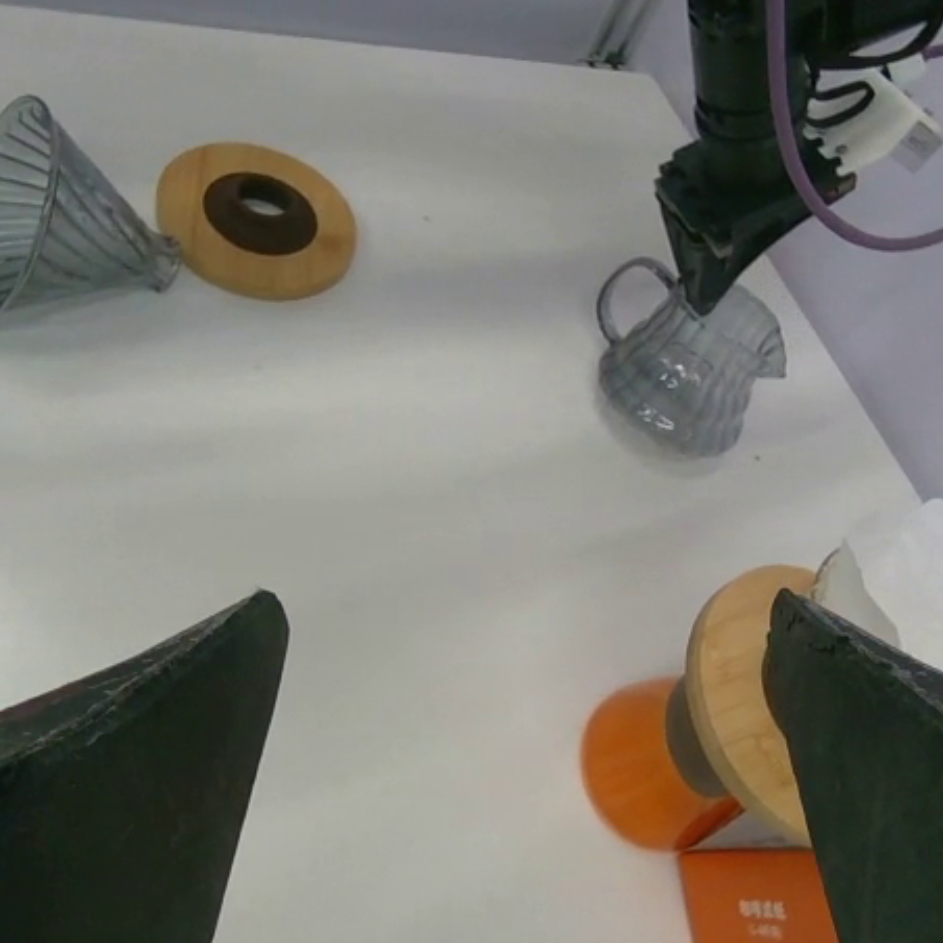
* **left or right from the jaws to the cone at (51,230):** left
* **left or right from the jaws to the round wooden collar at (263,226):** left
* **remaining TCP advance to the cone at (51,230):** 268 millimeters
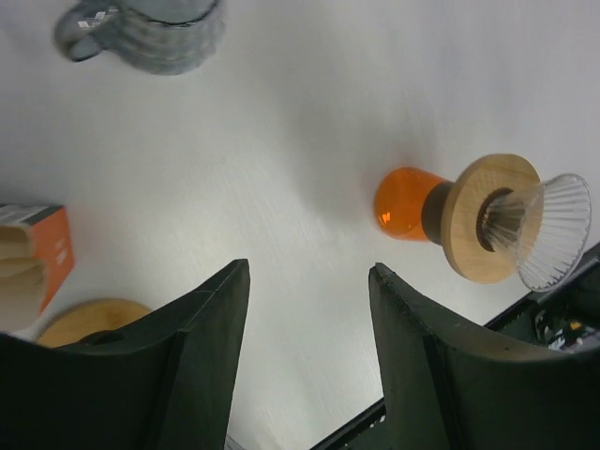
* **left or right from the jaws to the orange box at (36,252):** left
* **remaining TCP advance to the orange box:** 45 millimeters
